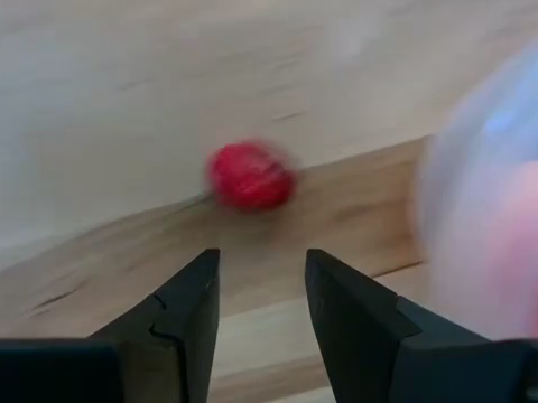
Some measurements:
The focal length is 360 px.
How wide do my fingers need to spread to hold the cherry, in cm? Digits only.

2.5

